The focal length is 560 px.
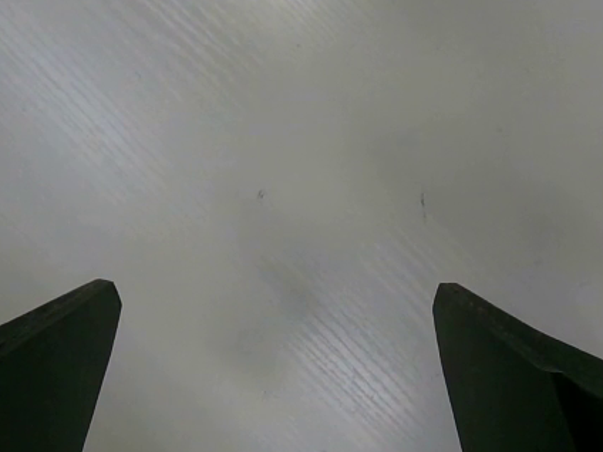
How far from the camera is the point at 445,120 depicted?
0.23m

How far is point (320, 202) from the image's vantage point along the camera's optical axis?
0.25 m

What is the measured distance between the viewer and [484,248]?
0.24 m

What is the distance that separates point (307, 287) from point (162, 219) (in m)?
0.07

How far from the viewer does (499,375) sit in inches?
4.04

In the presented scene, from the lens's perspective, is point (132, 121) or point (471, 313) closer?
point (471, 313)

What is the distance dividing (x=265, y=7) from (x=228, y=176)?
7.3cm

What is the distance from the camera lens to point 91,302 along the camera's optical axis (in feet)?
0.43

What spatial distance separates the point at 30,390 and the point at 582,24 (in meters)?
0.22

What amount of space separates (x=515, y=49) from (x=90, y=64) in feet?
0.58

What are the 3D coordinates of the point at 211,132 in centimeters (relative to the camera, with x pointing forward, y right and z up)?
(24.3, -3.9, 4.1)

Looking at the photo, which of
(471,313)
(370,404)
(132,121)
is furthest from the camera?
(370,404)

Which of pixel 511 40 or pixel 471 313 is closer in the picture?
pixel 471 313

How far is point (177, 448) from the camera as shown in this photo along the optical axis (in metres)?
0.30

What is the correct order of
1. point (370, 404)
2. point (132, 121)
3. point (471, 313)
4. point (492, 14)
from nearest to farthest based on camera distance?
point (471, 313)
point (492, 14)
point (132, 121)
point (370, 404)

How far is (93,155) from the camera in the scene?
0.25m

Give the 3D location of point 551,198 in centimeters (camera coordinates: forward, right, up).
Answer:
(23.5, 10.5, 1.2)

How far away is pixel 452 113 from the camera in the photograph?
0.752 feet

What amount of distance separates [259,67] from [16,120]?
11.5 centimetres

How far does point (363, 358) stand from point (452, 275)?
0.194 ft

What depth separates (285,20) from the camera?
0.23 m

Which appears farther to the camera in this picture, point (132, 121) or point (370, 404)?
point (370, 404)

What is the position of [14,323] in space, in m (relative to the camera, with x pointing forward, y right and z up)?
(0.110, -0.057, -0.019)
